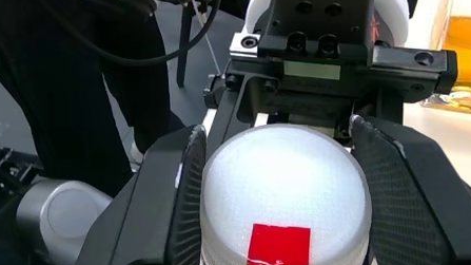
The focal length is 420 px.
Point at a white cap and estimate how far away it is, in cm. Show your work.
Pixel: (286, 203)
Opposite edges: (201, 220), (370, 220)
Span in pixels = 370 − 201 = 169 px
Real span ≈ 3.4 cm
Depth = focal length × real span ÷ span in pixels = 420 × 3.4 ÷ 169 = 8.4 cm
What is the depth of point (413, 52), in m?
0.132
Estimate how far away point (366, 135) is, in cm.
9.8
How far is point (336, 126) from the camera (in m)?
0.156
